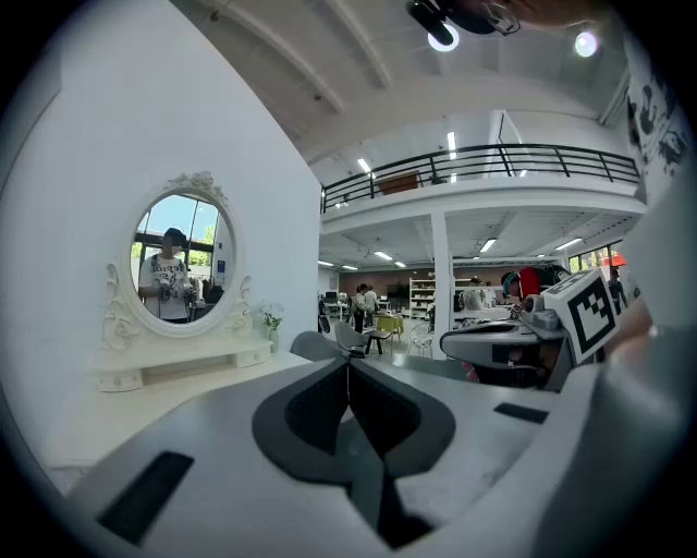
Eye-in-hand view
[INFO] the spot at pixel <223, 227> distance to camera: 66.5 centimeters.
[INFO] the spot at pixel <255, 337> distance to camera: 76.7 centimeters.
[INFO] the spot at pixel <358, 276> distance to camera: 521.3 centimeters.
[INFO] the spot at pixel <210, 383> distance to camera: 43.7 centimeters.
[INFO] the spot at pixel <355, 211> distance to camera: 323.6 centimeters.
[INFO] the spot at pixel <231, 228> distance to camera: 67.6 centimeters.
